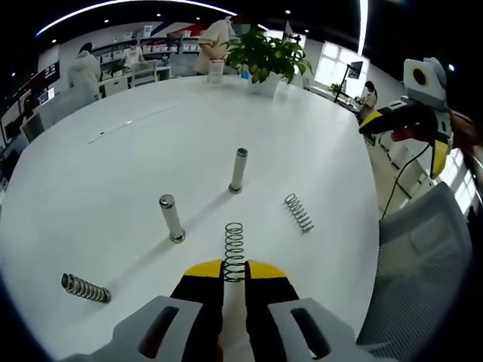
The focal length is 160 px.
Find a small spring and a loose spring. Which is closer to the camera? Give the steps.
Small spring: pixel (235, 246), depth ≈ 15.0 cm
Loose spring: pixel (299, 212), depth ≈ 18.7 cm
Comparison: 15.0 < 18.7
Closer to the camera: small spring
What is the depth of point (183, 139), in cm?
27.3
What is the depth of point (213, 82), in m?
0.722
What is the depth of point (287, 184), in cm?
22.5
